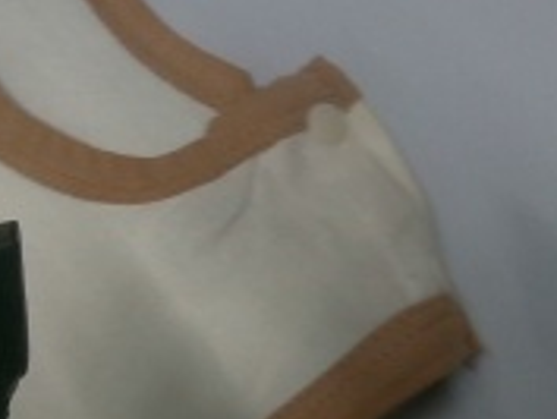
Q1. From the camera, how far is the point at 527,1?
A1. 0.17 m from the camera.

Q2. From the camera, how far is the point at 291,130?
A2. 0.15 m from the camera.

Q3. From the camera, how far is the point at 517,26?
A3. 0.16 m from the camera.

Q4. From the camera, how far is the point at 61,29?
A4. 0.16 m from the camera.

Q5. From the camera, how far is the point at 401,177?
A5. 0.14 m from the camera.

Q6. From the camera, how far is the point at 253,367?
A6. 0.12 m from the camera.

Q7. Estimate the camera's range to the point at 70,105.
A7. Roughly 0.15 m from the viewpoint.

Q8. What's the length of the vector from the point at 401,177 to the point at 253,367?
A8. 0.05 m or so.

